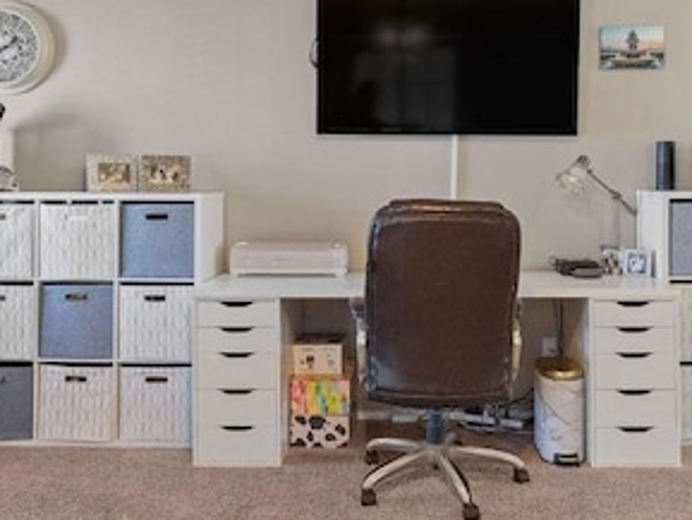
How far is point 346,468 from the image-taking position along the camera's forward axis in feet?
11.6

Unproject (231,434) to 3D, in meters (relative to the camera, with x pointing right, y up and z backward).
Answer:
(-0.47, -0.70, -3.59)

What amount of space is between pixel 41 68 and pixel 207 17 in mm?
845

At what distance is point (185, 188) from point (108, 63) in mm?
804

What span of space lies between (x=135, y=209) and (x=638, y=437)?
7.70 ft

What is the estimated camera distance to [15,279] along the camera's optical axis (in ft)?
12.6

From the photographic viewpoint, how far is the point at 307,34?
4.10 metres

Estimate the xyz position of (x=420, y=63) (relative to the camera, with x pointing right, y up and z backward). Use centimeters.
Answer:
(36, 95, -399)

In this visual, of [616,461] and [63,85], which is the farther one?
[63,85]

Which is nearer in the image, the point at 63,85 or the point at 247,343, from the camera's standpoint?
the point at 247,343

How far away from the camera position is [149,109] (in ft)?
13.8

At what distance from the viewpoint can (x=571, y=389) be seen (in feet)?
11.5

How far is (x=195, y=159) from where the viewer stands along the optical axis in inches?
166

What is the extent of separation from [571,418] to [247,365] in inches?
52.8

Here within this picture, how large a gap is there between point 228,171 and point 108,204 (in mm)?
656

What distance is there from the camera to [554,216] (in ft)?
13.5

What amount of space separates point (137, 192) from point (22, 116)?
86cm

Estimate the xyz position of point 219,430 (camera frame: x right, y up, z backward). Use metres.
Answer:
(-0.52, -0.68, -3.59)

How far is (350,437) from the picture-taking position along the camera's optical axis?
3.90 metres

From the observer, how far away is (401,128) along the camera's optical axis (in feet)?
13.3

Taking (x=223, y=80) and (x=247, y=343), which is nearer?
(x=247, y=343)
